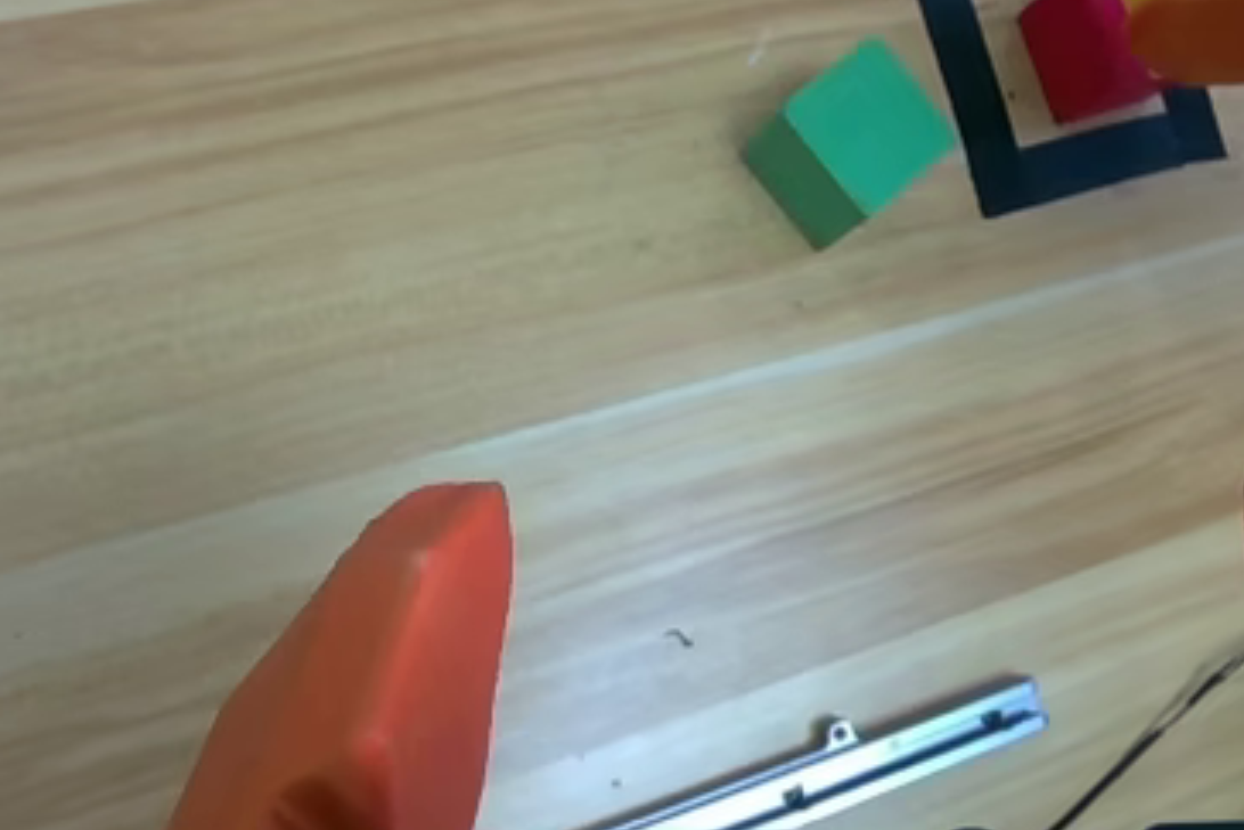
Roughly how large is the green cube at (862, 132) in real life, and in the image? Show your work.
Physical size ≈ 5.2 cm
Endpoints: (779, 199), (917, 88)
Apparent size = √((917 − 779)² + (199 − 88)²) = 177 px
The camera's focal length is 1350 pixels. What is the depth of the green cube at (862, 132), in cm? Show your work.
Distance from the camera = focal length × physical size / apparent size = 1350 × 5.2 / 177 = 39.7 cm
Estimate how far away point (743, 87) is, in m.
0.415
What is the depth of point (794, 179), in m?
0.397
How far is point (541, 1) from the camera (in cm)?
39.7
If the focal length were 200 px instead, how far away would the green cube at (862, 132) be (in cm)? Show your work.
Distance from the camera = focal length × physical size / apparent size = 200 × 5.2 / 177 = 5.9 cm
